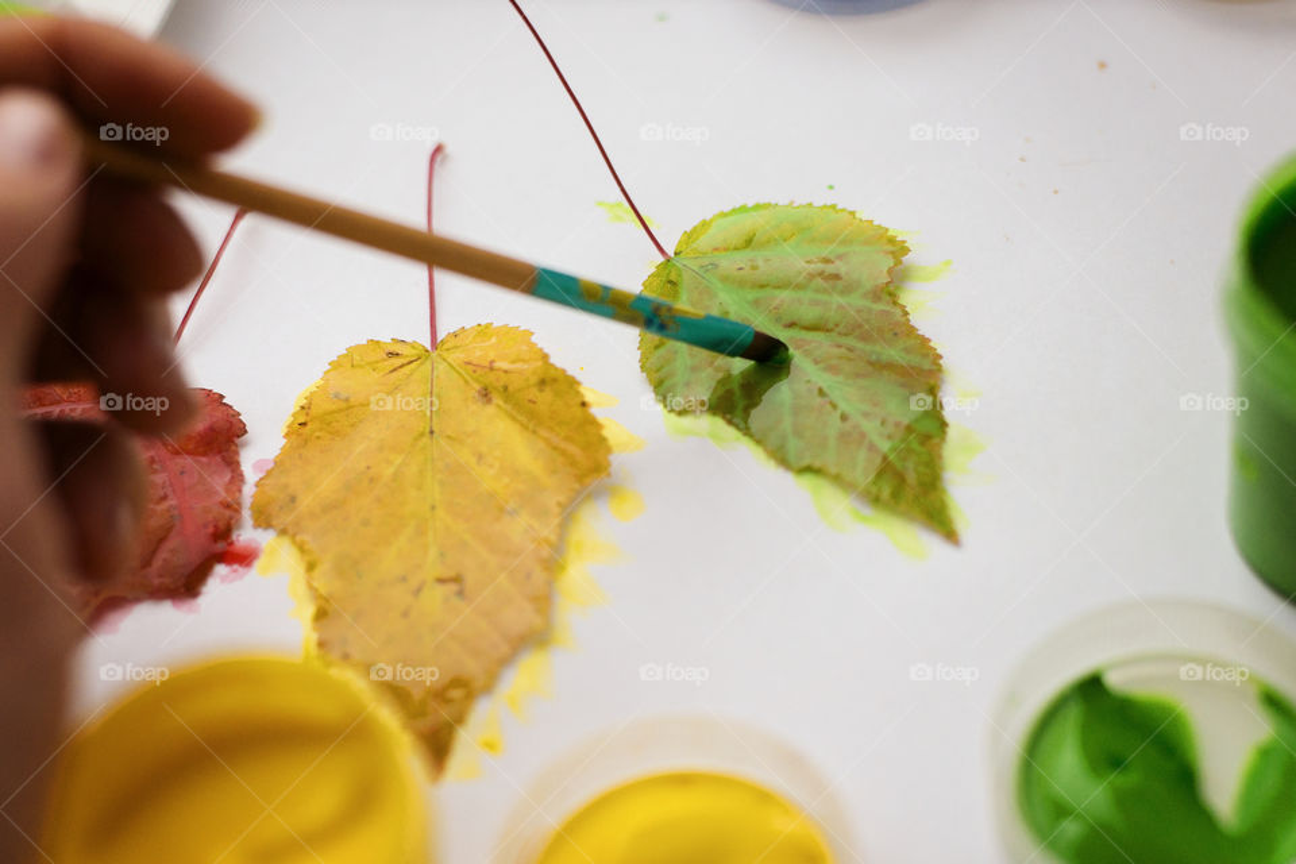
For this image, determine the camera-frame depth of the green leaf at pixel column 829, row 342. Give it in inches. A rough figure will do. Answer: Roughly 10 in.
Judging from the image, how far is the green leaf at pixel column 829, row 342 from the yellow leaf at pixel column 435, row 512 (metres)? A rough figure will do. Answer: Roughly 0.07 m.
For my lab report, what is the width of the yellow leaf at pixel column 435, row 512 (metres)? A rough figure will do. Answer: Roughly 0.05 m.
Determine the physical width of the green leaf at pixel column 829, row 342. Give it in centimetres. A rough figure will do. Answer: Roughly 4 cm.
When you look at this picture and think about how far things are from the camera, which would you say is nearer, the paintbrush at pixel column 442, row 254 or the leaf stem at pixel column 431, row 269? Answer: The paintbrush.
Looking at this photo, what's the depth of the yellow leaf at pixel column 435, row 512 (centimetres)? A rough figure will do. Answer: Roughly 24 cm.
